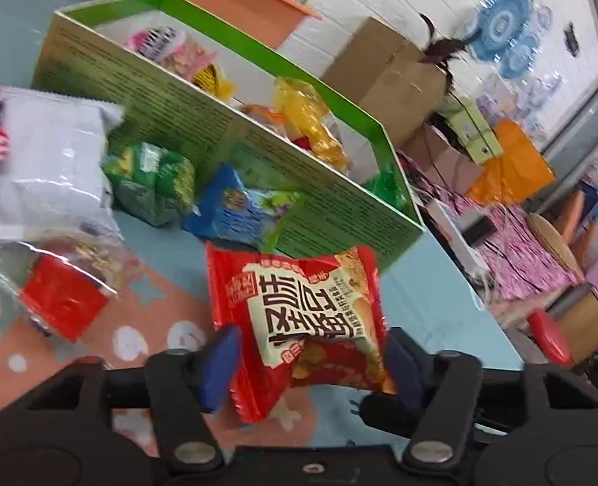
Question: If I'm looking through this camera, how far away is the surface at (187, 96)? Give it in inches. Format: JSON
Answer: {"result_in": 8.2}

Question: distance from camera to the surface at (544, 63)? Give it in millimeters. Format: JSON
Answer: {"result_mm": 1288}

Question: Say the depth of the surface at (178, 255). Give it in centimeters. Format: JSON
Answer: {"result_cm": 21.4}

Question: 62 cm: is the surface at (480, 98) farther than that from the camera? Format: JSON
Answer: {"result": true}

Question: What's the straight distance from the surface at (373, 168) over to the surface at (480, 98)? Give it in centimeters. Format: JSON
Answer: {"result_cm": 117.7}

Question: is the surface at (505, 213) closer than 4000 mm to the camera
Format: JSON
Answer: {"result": true}

